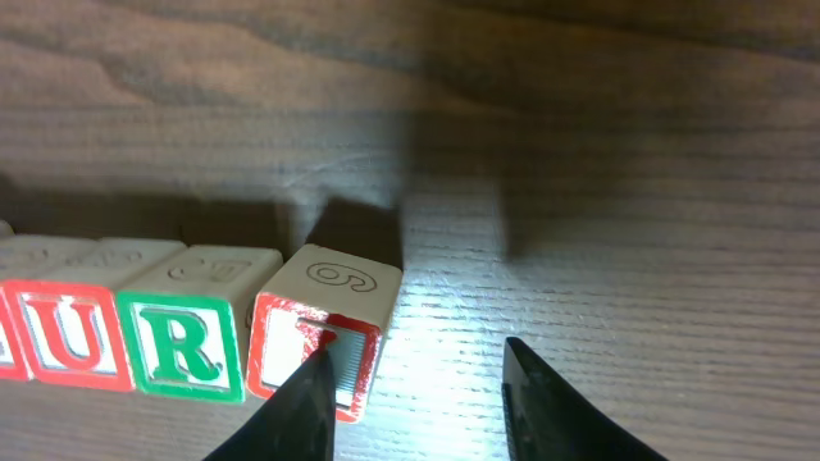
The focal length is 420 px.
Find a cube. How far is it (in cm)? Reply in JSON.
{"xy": [186, 305], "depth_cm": 9.6}
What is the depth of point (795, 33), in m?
0.09
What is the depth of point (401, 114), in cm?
10.5
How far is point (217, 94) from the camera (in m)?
0.11
